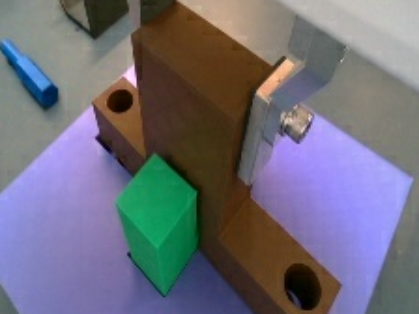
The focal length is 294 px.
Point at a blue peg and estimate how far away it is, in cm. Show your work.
Location: (27, 69)
Edges: (20, 80), (36, 65)
Size in the image = sqrt((36 - 20)**2 + (80 - 65)**2) = 22 px
Real size ~ 2.5 cm
Depth = focal length * real size / size in the image = 294 * 2.5 / 22 = 33.4 cm
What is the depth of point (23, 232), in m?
0.201
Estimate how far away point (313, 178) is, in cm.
21.6
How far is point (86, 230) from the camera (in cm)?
20.1
